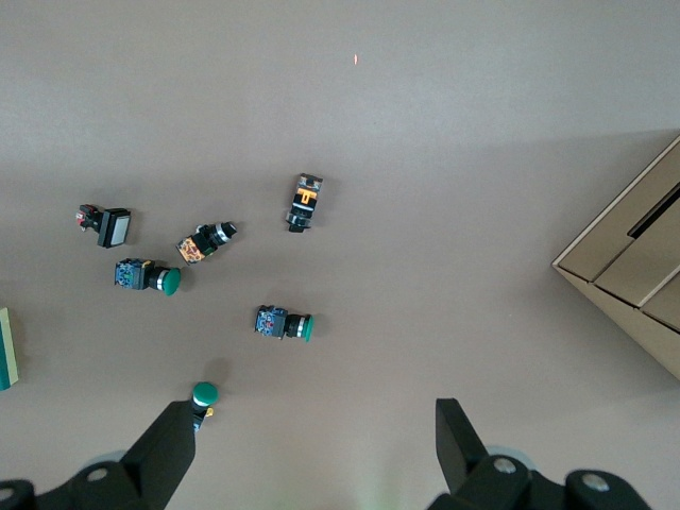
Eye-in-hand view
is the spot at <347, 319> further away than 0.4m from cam yep
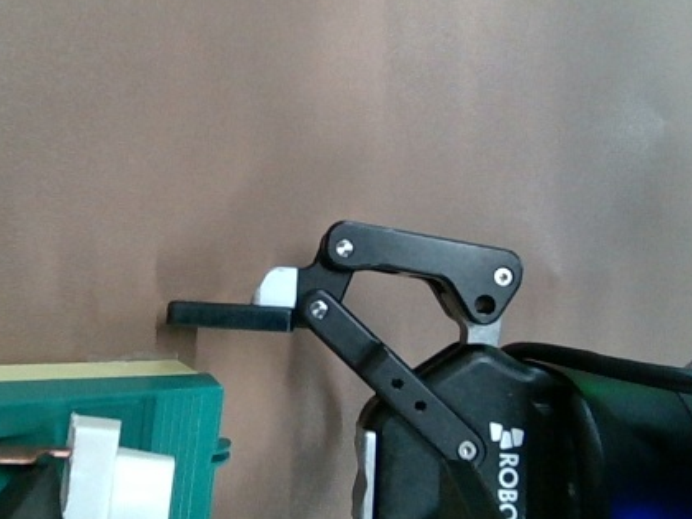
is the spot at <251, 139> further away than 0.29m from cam nope
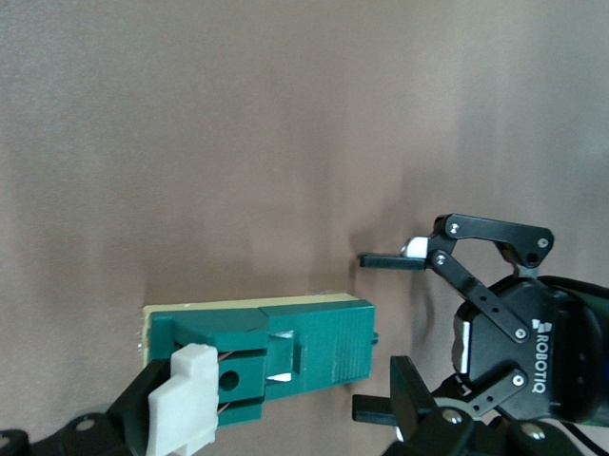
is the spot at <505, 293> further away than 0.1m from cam yep
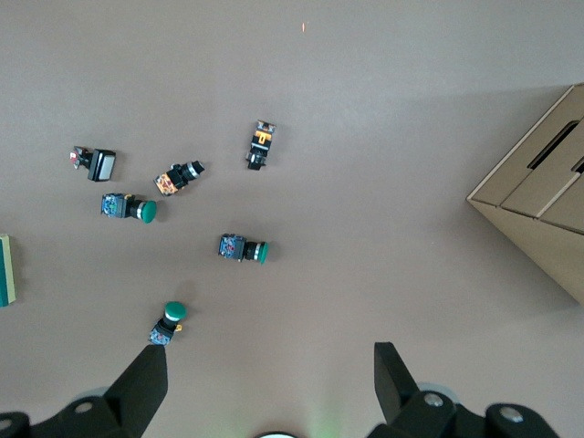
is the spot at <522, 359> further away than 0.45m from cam yep
